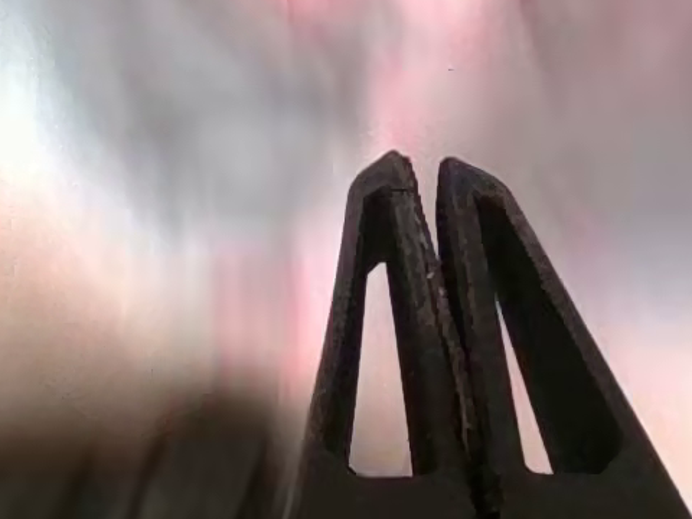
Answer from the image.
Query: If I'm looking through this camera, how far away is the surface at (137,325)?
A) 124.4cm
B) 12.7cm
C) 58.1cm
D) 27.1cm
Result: C) 58.1cm
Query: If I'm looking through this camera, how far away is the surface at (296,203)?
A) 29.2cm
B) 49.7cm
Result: B) 49.7cm
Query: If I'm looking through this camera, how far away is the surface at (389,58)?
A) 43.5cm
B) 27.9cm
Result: A) 43.5cm
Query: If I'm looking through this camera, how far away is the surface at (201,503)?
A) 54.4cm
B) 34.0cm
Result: A) 54.4cm
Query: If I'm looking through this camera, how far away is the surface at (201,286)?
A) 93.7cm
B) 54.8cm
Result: B) 54.8cm
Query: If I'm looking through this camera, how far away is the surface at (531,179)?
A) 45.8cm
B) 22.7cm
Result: A) 45.8cm
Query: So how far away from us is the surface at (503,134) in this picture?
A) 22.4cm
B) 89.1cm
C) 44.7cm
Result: C) 44.7cm
